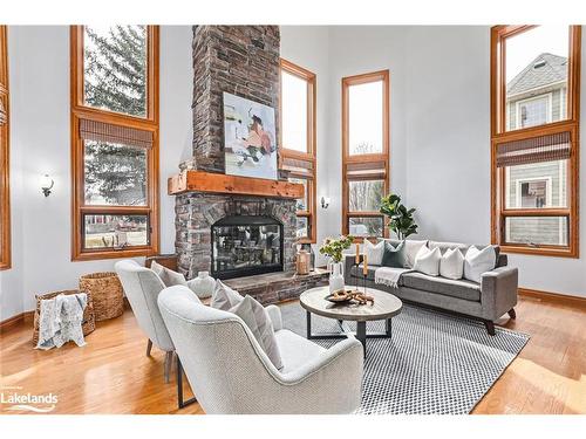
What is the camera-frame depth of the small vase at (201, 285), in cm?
284.6
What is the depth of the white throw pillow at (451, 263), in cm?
346.3
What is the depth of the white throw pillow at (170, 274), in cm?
221.3
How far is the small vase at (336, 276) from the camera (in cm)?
291.0
